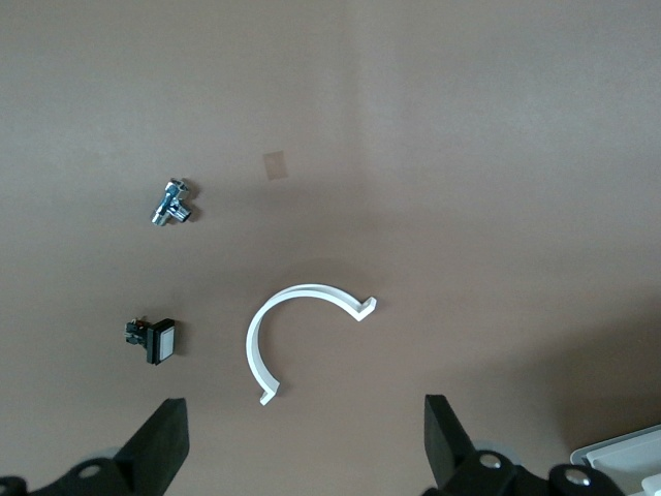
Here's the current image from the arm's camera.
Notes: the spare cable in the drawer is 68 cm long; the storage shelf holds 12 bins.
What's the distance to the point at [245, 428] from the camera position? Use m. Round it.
0.54 m.
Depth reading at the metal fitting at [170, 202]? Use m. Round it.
0.46 m.
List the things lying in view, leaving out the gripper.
Shiny metal fitting, small black part with a pale face, white curved piece, pale tray-like item at the edge
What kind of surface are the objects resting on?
A plain, smooth beige surface
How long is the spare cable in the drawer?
The spare cable is 68 cm long.
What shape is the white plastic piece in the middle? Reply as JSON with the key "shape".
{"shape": "curved arc"}
